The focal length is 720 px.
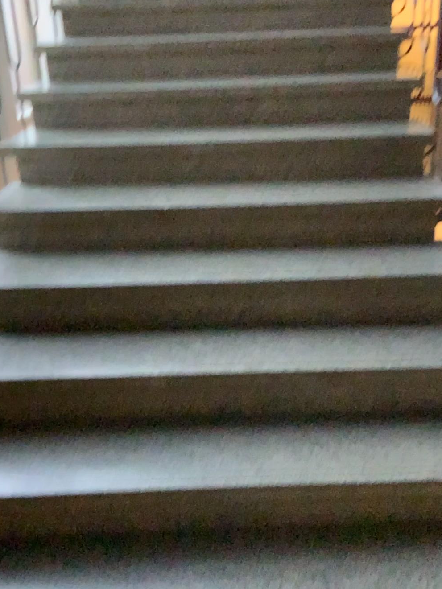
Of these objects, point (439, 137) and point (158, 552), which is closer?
point (158, 552)

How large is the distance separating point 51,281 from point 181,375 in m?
0.58

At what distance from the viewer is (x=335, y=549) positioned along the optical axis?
5.74ft

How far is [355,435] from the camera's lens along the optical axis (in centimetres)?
194

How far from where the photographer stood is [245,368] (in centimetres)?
200

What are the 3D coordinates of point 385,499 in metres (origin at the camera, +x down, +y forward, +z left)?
(0.52, 1.80, -0.42)

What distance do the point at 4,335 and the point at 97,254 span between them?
0.42 metres

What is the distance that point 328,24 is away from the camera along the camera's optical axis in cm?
316

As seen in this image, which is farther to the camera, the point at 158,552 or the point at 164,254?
the point at 164,254

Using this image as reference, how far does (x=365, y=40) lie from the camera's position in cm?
307

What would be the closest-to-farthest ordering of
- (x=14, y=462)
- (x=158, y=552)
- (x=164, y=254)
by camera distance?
(x=158, y=552), (x=14, y=462), (x=164, y=254)

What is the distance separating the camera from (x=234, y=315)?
2.28 metres

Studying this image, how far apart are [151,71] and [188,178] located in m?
0.71

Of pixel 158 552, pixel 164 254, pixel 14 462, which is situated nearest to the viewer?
pixel 158 552

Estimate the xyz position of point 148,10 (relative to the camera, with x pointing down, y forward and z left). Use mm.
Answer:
(-1310, 3365, 336)

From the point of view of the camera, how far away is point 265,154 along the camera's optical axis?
2705 mm

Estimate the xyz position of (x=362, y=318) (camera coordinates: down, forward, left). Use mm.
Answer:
(76, 2260, -447)

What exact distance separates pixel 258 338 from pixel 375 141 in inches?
38.1

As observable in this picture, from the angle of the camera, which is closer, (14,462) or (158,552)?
(158,552)

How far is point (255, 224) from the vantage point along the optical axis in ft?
8.21

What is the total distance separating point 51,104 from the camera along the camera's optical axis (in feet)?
9.85

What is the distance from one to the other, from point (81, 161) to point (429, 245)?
1315 millimetres

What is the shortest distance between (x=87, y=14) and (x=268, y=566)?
2791mm
